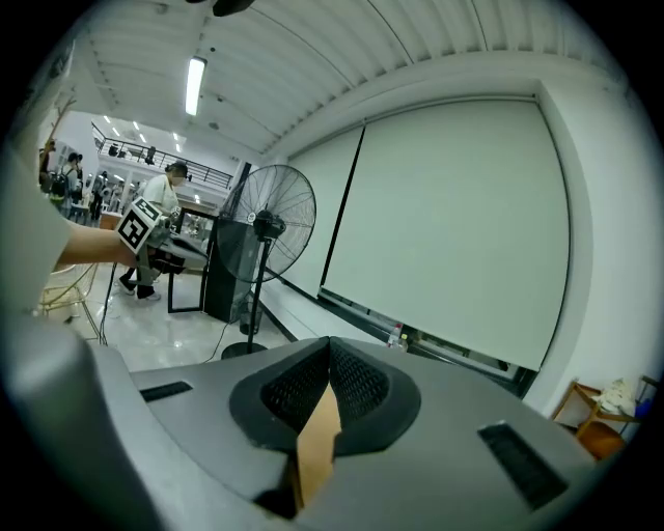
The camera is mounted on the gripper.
The camera's distance to pixel (307,295) comes out to 6 ft.
The camera's distance to pixel (322,221) comes out to 5 ft.
The camera's distance to pixel (353,194) comes out to 5 ft.
The camera's distance to pixel (339,190) comes out to 5 ft.
The camera's distance to pixel (383,244) comes out to 4 ft.
The camera's distance to pixel (261,331) comes out to 5 ft.
